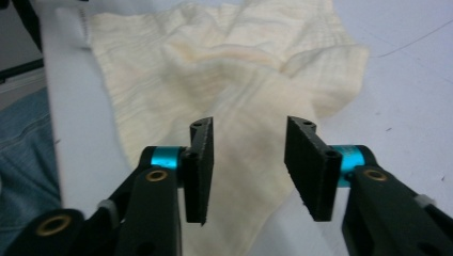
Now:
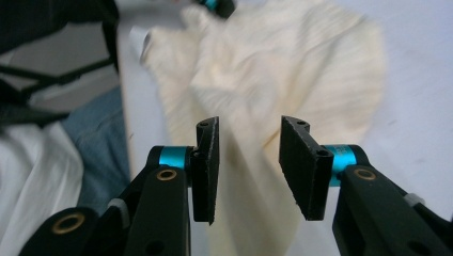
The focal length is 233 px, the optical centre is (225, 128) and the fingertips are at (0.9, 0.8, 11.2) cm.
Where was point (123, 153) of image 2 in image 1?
[56, 162]
